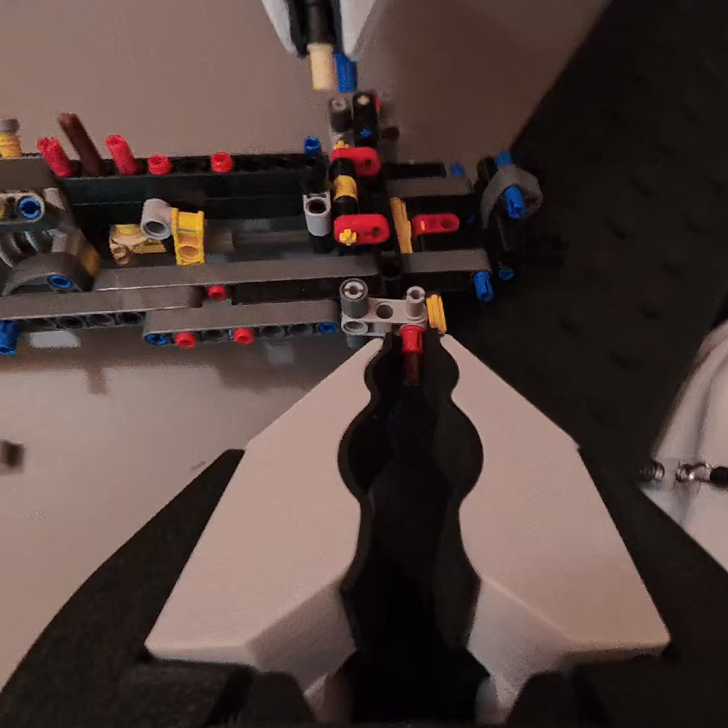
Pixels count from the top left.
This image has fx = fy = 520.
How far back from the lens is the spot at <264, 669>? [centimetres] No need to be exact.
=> 6 centimetres.
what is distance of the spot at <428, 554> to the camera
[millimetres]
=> 151 millimetres.
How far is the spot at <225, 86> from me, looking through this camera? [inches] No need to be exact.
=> 8 inches.
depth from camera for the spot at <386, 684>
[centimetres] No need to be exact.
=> 14 centimetres.
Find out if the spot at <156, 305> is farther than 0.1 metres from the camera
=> Yes.
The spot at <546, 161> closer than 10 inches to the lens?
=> Yes.
